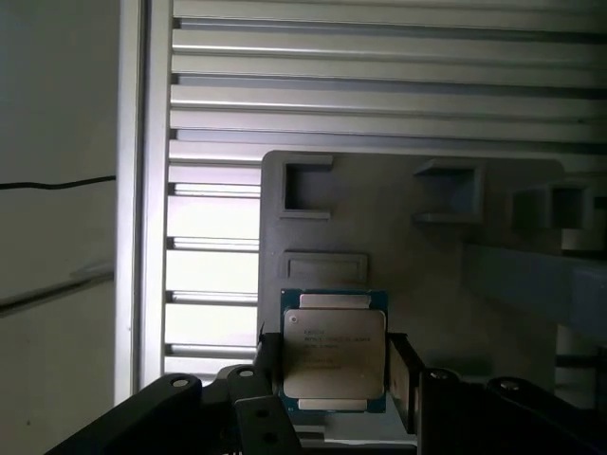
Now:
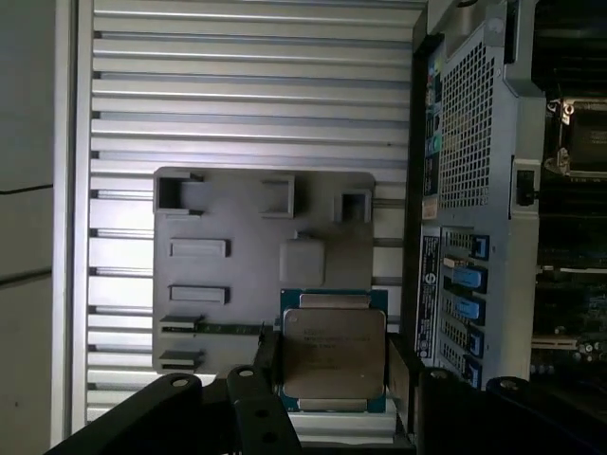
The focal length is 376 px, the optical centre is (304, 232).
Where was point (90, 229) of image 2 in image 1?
[167, 238]
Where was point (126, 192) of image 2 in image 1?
[220, 187]
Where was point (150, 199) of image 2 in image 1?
[255, 196]
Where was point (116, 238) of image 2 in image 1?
[204, 250]
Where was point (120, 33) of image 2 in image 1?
out of view
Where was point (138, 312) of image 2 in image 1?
[235, 353]
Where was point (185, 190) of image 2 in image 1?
[305, 183]
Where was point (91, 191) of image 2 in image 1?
[169, 184]
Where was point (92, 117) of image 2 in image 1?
[172, 82]
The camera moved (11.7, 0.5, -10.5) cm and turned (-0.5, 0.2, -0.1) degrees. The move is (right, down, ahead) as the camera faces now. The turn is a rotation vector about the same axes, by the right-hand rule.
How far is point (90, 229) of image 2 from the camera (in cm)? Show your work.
Same point in image 1: (167, 238)
Lens distortion: small
Without the rotation = (167, 238) rotated by (0.5, -0.2, 0.1) degrees = (166, 234)
Disparity in x = 166 - 90 = 76 px
Pixels from centre = 166 - 304 = -138 px
Depth = (focal length * move right - pixels from centre * move ahead) / disparity = (376 * 11.7 - (-138) * (-10.5)) / 76 = (4399.2 - 1449) / 76 = 2950.2 / 76 = 38.8 cm
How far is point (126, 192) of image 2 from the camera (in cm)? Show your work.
Same point in image 1: (220, 187)
Lens distortion: small
Without the rotation = (220, 187) rotated by (0.5, -0.2, 0.1) degrees = (219, 183)
Disparity in x = 219 - 126 = 93 px
Pixels from centre = 219 - 304 = -85 px
Depth = (focal length * move right - pixels from centre * move ahead) / disparity = (376 * 11.7 - (-85) * (-10.5)) / 93 = (4399.2 - 892.5) / 93 = 3506.7 / 93 = 37.7 cm
